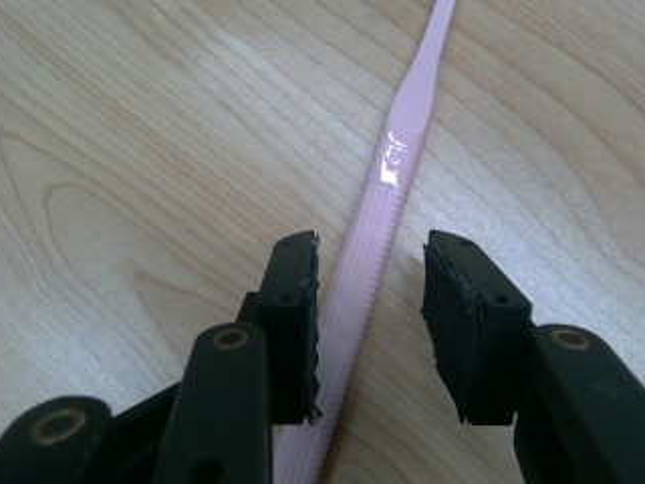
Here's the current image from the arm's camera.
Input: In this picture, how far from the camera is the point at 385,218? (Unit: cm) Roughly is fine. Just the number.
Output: 13
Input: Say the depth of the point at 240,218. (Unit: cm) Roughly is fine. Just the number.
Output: 13
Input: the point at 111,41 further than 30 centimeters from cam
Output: No.
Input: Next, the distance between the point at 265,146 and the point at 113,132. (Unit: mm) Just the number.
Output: 50
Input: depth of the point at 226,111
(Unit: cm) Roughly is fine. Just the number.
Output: 14
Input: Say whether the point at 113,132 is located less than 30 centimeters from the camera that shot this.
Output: Yes.
